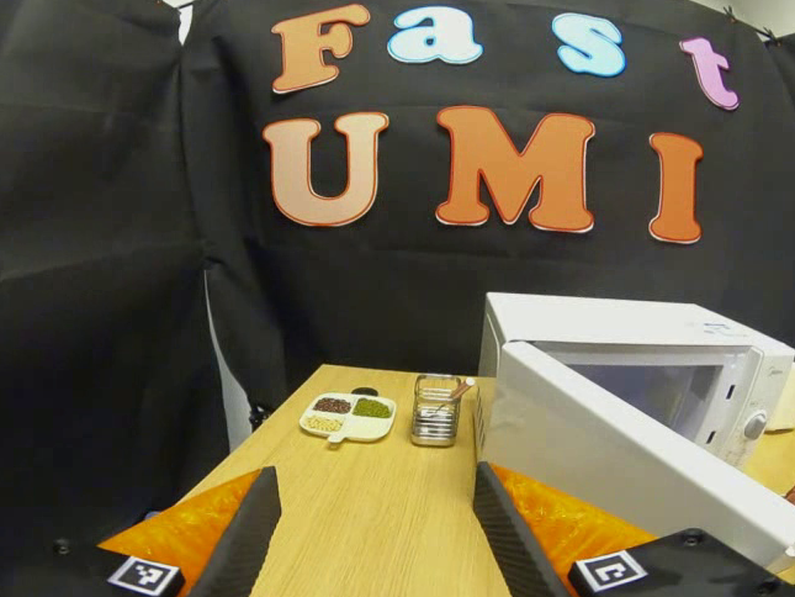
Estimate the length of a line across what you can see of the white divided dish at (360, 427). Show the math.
True size ≈ 16.6 cm
Edges: (300, 417), (392, 423)
Apparent size = √((392 - 300)² + (423 - 417)²) = 92 px
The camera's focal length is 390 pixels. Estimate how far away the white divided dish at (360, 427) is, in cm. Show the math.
Distance from the camera = focal length × true size / apparent size = 390 × 16.6 / 92 = 70.4 cm
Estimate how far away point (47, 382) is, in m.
0.57
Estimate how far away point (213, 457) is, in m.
1.10
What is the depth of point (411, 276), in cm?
93.3
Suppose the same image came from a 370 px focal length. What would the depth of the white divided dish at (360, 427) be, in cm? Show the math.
Distance from the camera = focal length × true size / apparent size = 370 × 16.6 / 92 = 66.8 cm
